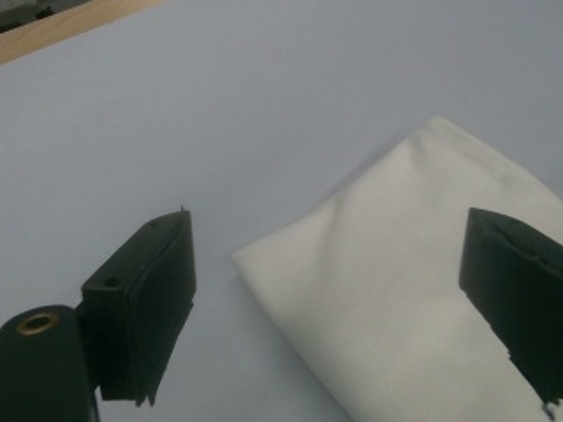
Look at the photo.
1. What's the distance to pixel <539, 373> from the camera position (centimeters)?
7.3
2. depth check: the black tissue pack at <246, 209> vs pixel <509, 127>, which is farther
no black tissue pack visible
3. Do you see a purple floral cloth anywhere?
no
